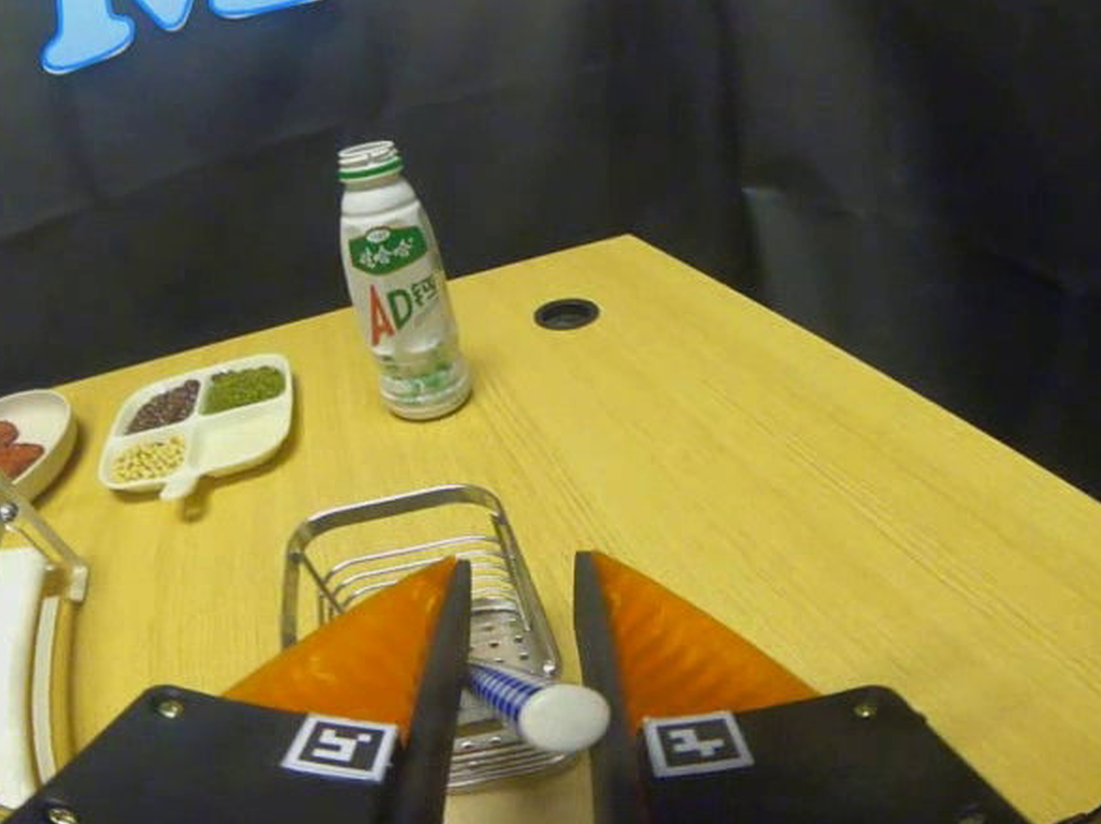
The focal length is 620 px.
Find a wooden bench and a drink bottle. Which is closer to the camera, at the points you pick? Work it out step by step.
Wooden bench: at (817, 507), depth ~ 26.5 cm
Drink bottle: at (403, 290), depth ~ 34.9 cm
Compare the depths: 26.5 < 34.9
Closer: wooden bench
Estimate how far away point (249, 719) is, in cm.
6.4
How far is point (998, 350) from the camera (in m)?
0.561
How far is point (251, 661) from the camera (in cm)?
22.2
